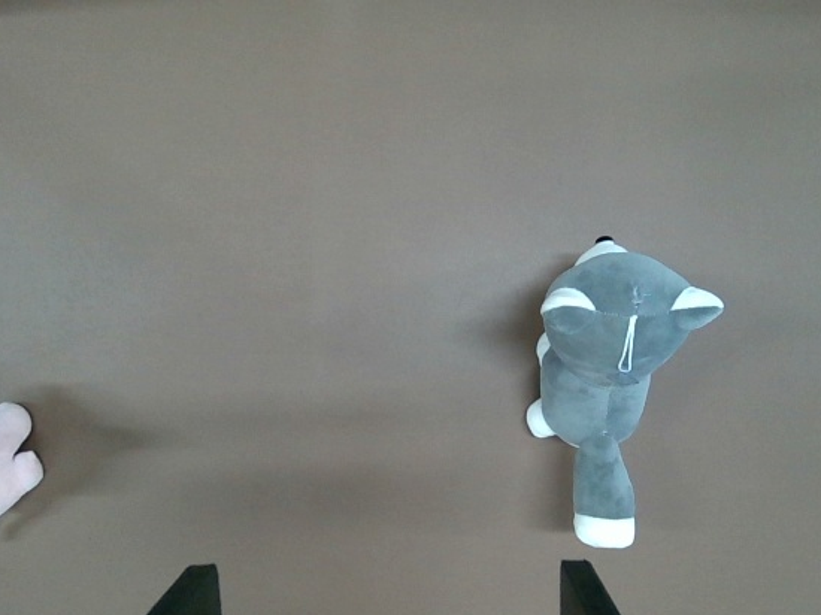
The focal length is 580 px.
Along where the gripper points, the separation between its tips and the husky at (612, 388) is 34 centimetres.
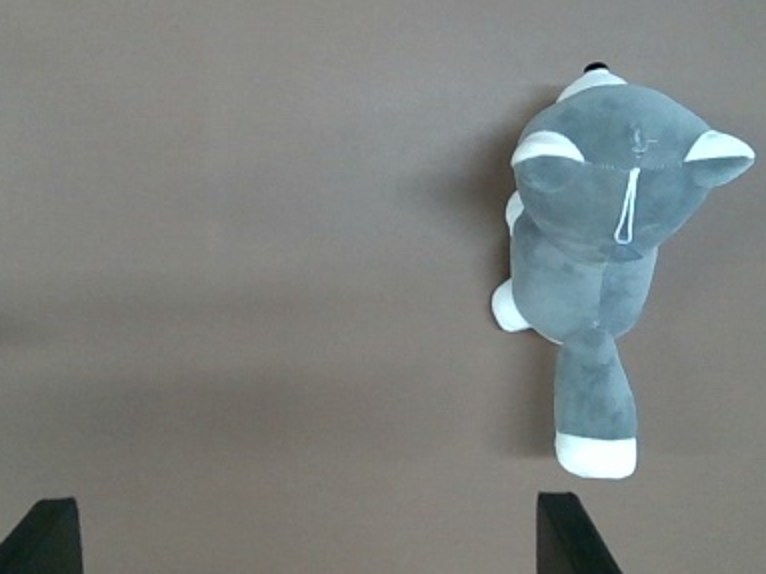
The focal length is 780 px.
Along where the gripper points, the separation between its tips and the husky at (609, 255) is 32 centimetres.
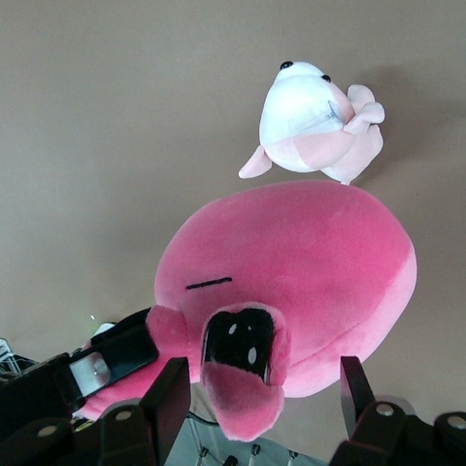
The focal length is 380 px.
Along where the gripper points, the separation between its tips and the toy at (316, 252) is 3 centimetres.
